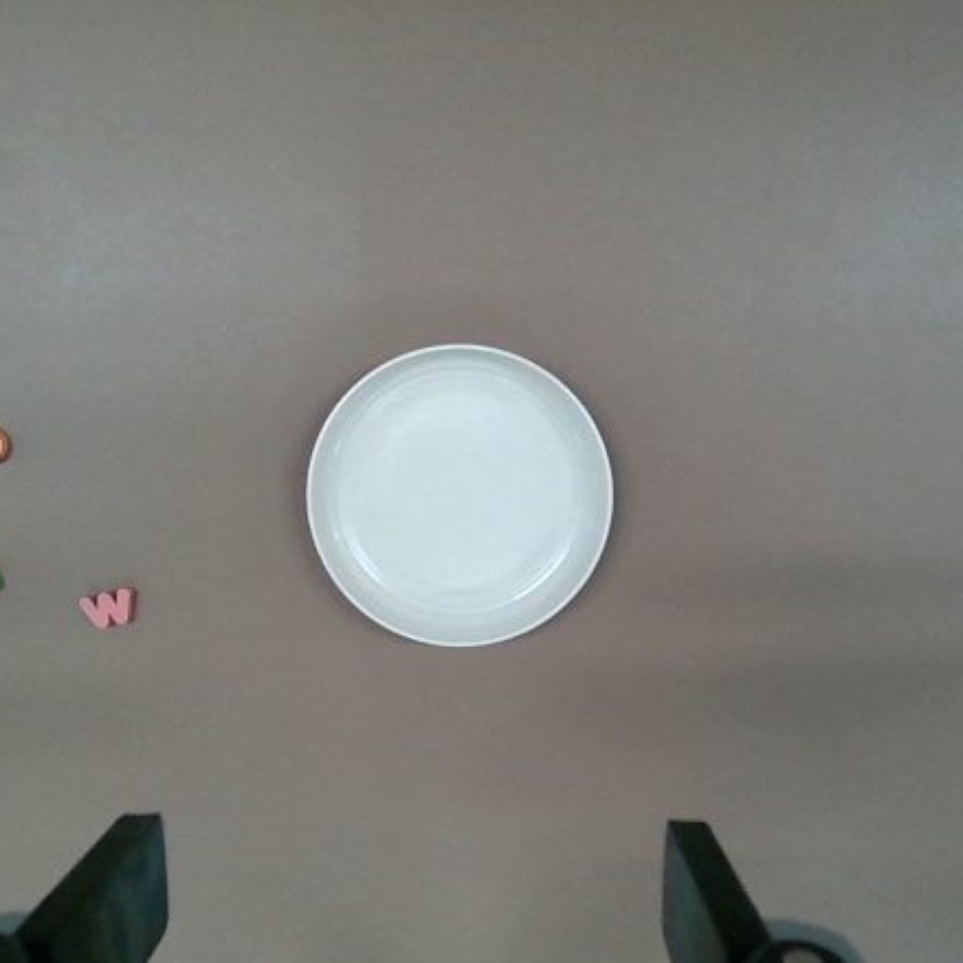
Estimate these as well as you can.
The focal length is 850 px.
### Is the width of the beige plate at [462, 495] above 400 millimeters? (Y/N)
N.

